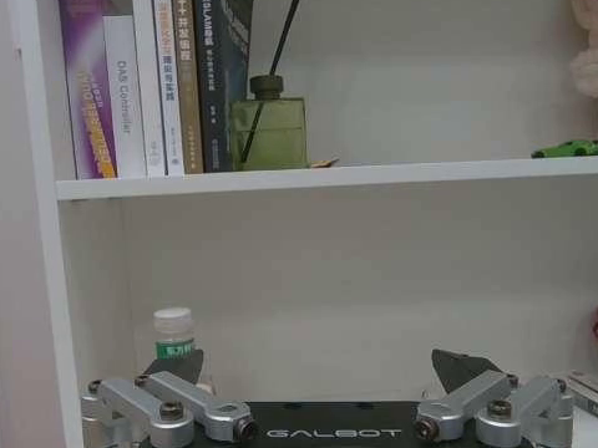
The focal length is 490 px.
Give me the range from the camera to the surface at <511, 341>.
Along the camera's viewing axis, the surface at <511, 341> is 0.789m out.
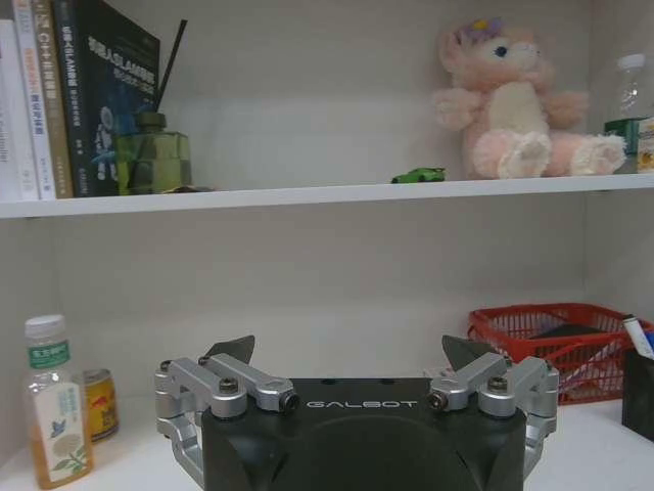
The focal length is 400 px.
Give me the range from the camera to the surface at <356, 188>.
Along the camera's viewing axis, the surface at <356, 188> is 0.477m out.
